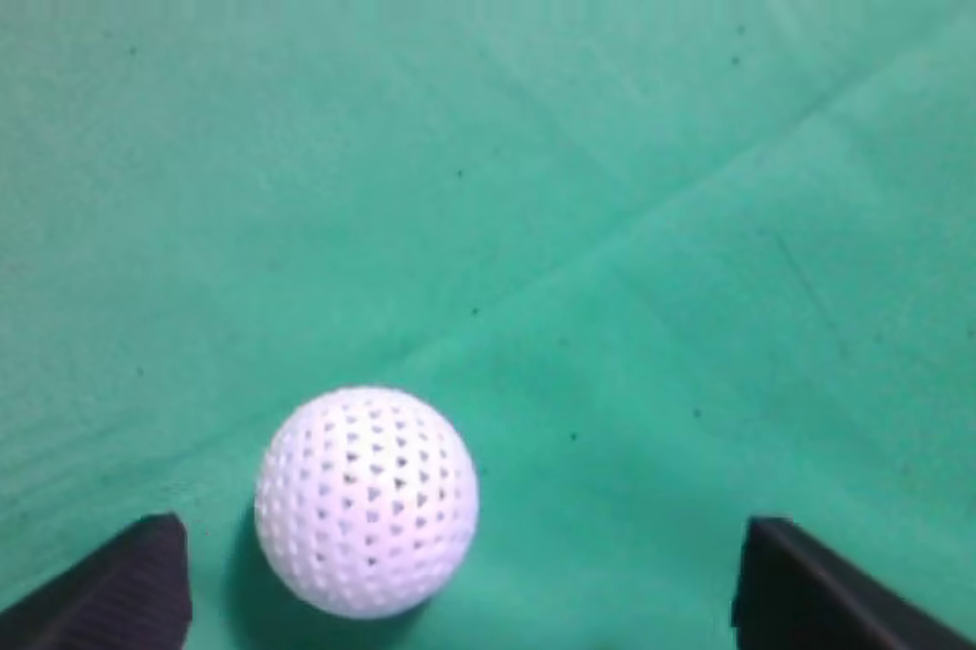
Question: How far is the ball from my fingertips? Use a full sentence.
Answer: The ball sits 0.020 m from the gripper's fingertips.

